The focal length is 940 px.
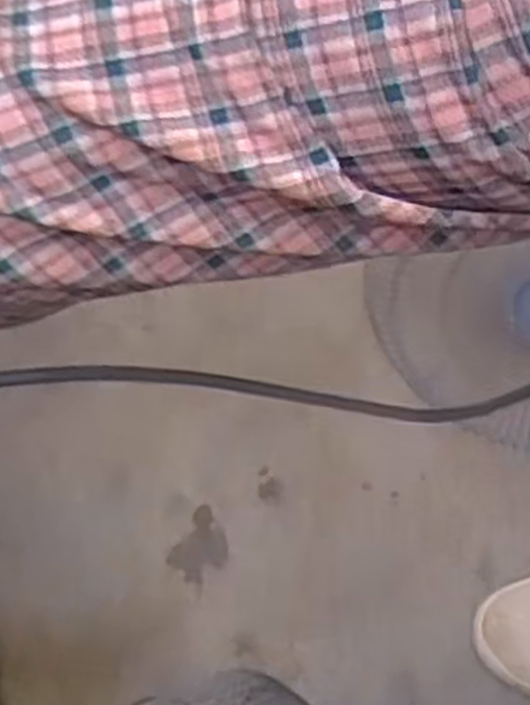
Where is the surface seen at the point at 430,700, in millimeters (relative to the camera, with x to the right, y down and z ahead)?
(123, 253, 715)

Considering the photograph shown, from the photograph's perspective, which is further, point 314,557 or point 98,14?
point 314,557

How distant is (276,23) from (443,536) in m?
0.636

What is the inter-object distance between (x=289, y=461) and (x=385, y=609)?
6.12 inches

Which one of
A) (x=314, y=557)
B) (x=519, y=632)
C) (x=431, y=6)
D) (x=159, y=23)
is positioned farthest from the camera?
(x=314, y=557)

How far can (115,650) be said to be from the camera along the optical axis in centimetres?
75.3

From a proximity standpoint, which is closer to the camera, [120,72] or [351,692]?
[120,72]

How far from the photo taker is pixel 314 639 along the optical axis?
0.745 metres

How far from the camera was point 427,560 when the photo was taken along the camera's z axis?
0.774 m

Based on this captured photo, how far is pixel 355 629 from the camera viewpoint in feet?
2.455

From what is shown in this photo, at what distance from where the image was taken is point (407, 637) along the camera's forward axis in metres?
0.742

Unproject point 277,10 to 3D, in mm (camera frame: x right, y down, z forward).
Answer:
(3, -75, 202)

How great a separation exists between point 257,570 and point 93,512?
0.501 ft

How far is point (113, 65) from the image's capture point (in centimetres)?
21.3

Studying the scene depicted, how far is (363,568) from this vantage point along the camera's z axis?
2.548 ft

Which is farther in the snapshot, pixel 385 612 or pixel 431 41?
pixel 385 612

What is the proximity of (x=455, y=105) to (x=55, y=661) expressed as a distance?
2.148ft

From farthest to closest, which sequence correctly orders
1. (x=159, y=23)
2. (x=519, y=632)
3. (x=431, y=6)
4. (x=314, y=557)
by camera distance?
1. (x=314, y=557)
2. (x=519, y=632)
3. (x=159, y=23)
4. (x=431, y=6)

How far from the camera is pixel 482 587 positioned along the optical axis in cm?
75.6

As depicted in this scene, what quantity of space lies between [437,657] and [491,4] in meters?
0.632

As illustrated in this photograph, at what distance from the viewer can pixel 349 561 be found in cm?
78.0

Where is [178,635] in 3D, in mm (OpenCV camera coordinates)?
(-62, 212, 757)
